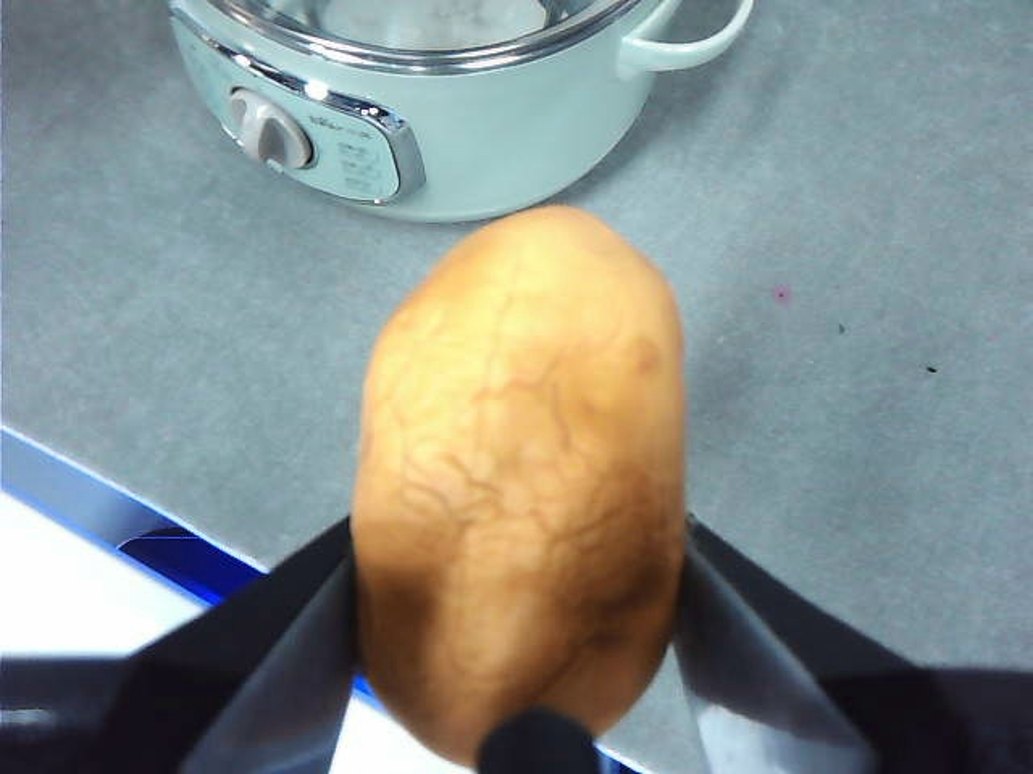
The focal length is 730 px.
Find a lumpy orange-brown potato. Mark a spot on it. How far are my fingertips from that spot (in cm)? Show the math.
Where the fingertips would meet: at (528, 525), depth: about 13.4 cm
Lumpy orange-brown potato: at (520, 486), depth: about 8.9 cm
Forward = object depth - fingertip depth = 8.9 - 13.4 = -4.5 cm
Right of the fingertips: about -0.1 cm
Down from the fingertips: about -1.3 cm
Total distance = sqrt(forward^2 + right^2 + down^2) = sqrt((-4.5)^2 + (-0.1)^2 + (-1.3)^2) = 4.7 cm
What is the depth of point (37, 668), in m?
0.056
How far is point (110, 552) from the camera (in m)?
0.348
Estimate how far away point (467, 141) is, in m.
0.314
